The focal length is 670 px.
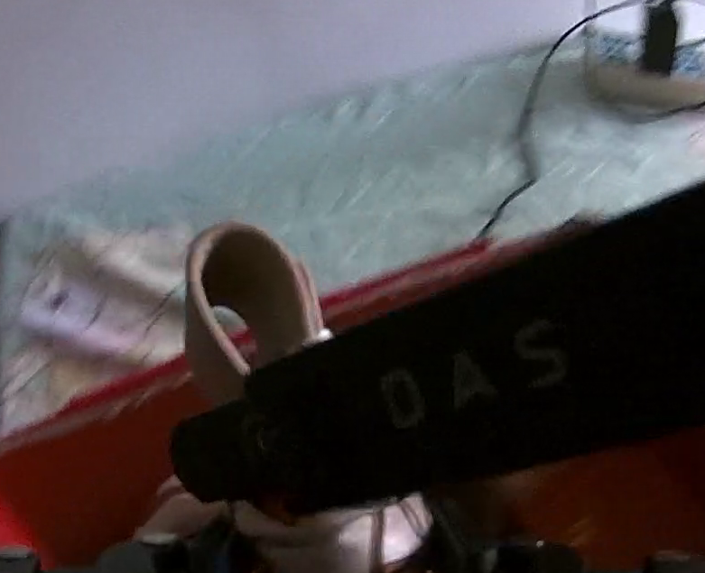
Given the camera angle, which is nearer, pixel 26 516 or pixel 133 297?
pixel 26 516

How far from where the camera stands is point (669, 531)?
0.256m

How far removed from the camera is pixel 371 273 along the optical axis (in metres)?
0.471

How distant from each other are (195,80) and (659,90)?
44.8cm

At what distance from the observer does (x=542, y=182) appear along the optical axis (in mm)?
531

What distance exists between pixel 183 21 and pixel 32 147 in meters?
0.180

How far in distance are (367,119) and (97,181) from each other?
26.6cm

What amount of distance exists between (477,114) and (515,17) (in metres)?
0.155

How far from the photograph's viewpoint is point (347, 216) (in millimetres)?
522

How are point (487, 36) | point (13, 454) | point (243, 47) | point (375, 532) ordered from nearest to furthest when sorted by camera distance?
point (375, 532), point (13, 454), point (243, 47), point (487, 36)

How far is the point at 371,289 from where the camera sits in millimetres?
262

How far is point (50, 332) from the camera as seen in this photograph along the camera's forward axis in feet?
1.493

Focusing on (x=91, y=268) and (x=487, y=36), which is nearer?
(x=91, y=268)

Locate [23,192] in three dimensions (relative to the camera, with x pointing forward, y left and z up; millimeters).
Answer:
(586, 314, 95)

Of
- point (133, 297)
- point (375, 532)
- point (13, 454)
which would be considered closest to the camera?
point (375, 532)

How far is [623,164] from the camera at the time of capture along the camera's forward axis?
1.778 ft

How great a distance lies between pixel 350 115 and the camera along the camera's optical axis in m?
0.643

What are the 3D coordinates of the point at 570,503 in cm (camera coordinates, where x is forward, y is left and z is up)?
(27.4, -9.6, -9.4)

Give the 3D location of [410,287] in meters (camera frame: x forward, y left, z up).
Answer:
(0.264, -0.023, 0.000)

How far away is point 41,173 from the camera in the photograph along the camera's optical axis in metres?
0.585

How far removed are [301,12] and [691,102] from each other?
39.0 centimetres

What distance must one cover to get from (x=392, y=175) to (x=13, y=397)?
34.4cm

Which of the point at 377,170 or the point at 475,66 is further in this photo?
the point at 475,66
